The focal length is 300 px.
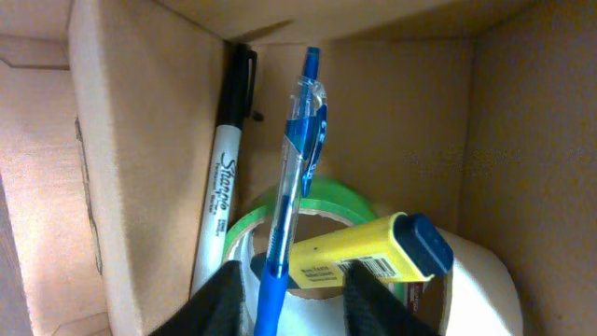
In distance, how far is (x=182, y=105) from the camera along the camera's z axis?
0.124 meters

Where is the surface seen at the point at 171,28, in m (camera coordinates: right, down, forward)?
(-0.049, -0.054, 0.115)

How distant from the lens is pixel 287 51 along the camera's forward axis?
0.169 meters

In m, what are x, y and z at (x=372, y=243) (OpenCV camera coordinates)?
(0.027, 0.027, 0.111)

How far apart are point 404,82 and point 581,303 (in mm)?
119

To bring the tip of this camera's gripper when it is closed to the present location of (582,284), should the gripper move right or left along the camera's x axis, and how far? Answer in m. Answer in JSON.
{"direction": "right", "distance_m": 0.082}

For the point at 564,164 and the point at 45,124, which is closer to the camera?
the point at 564,164

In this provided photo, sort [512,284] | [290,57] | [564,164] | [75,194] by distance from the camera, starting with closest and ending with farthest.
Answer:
[564,164]
[512,284]
[290,57]
[75,194]

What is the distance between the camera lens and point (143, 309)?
103 mm

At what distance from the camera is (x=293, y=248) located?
0.149 metres

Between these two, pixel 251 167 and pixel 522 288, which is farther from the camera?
pixel 251 167

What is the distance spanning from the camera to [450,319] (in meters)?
0.103

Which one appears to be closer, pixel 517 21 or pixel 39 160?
pixel 517 21

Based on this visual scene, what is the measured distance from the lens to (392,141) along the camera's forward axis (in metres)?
0.171

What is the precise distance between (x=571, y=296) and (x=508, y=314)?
0.024 meters

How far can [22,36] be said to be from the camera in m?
0.162

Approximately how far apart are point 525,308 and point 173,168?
14.2cm

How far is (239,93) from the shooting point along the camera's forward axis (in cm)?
15.9

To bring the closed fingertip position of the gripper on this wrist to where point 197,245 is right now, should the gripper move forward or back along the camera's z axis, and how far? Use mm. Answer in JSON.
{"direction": "forward", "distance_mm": 42}

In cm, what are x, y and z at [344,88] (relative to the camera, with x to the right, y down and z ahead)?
(2.5, -4.5, 16.9)

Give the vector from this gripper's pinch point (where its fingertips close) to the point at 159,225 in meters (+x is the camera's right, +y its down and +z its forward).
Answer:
(-0.050, -0.013, 0.016)

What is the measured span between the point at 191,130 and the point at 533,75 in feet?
0.447

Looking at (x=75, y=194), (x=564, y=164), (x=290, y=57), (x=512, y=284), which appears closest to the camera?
(x=564, y=164)

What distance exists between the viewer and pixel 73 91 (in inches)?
7.23

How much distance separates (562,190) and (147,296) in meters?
0.141

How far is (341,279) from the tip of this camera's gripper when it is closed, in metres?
0.047

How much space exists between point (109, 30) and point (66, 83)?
0.128m
